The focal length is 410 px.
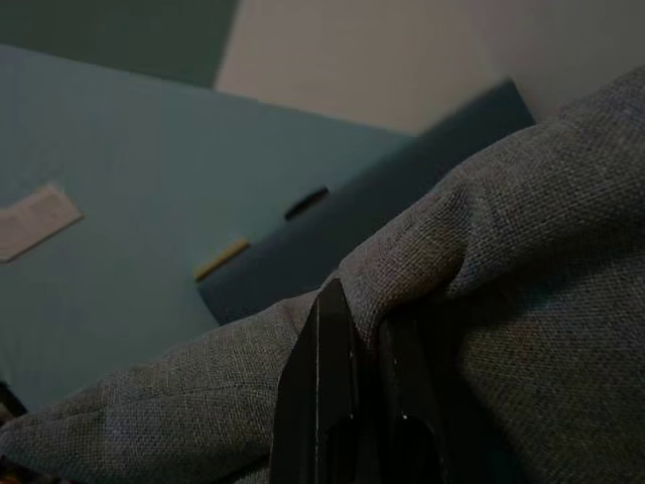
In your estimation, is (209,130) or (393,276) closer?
(393,276)

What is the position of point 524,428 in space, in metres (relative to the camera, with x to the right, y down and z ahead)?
(0.040, 0.037, 0.080)

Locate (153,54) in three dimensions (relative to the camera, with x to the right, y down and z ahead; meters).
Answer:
(-0.354, -0.383, 0.857)

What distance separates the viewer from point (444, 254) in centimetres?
8.1

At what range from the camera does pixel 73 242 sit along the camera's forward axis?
0.852m

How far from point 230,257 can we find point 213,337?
782 millimetres

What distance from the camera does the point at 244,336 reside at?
0.371 feet

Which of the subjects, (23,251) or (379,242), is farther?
(23,251)

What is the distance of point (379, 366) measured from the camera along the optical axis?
3.24 inches

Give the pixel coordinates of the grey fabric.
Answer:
(524,262)

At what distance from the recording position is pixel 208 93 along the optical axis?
87.7 centimetres

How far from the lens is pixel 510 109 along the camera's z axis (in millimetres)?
935

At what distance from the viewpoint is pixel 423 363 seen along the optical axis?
7.4 centimetres

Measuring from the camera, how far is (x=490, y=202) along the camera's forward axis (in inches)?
2.99

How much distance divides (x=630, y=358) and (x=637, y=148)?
37 millimetres

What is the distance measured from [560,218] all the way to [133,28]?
99.2 cm

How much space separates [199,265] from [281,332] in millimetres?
811

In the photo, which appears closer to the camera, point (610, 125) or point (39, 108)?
point (610, 125)
